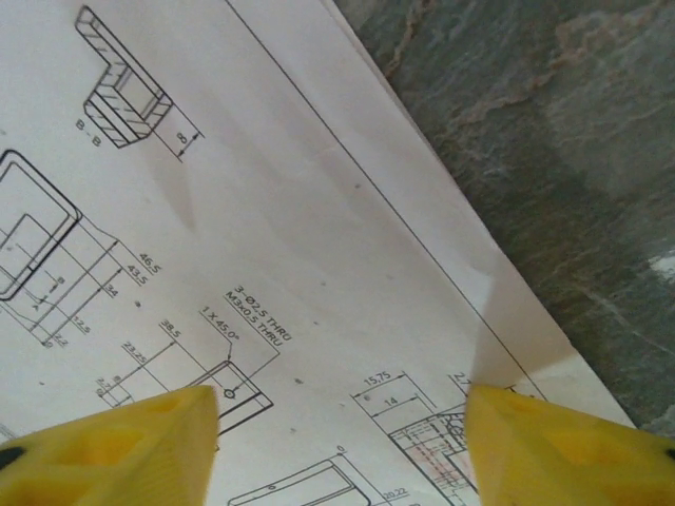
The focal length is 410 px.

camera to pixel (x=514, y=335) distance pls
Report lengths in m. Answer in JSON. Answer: {"value_m": 0.082}
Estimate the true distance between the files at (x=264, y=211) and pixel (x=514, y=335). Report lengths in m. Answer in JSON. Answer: {"value_m": 0.056}
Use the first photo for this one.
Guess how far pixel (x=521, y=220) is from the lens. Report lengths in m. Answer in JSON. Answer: {"value_m": 0.071}
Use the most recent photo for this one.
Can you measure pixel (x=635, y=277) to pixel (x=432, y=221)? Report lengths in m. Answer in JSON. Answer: {"value_m": 0.036}
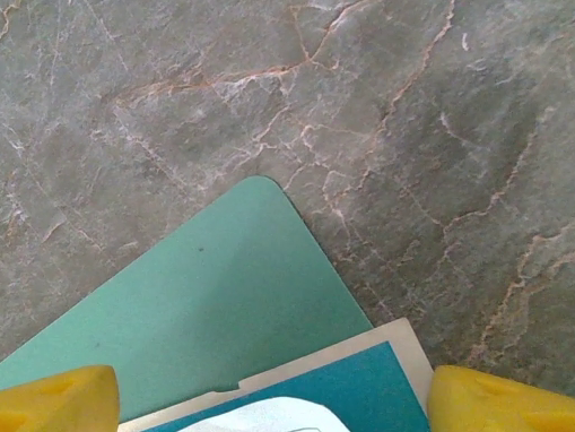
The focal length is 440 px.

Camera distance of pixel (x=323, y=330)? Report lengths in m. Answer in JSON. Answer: {"value_m": 0.100}
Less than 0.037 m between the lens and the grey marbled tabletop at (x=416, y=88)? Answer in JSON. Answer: {"value": false}
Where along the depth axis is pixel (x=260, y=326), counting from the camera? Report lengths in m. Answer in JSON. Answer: {"value_m": 0.105}
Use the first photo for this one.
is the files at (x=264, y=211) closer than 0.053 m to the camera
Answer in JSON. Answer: {"value": false}
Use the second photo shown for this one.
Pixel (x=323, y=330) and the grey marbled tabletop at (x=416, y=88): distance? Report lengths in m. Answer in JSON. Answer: {"value_m": 0.055}
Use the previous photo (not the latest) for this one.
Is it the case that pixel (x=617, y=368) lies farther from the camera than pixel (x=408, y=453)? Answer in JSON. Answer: {"value": false}
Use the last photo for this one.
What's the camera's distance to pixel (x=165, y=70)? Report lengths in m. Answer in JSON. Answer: {"value_m": 0.102}
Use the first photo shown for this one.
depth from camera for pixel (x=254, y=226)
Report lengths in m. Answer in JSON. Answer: {"value_m": 0.085}
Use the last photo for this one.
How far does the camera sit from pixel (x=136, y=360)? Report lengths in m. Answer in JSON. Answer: {"value_m": 0.119}
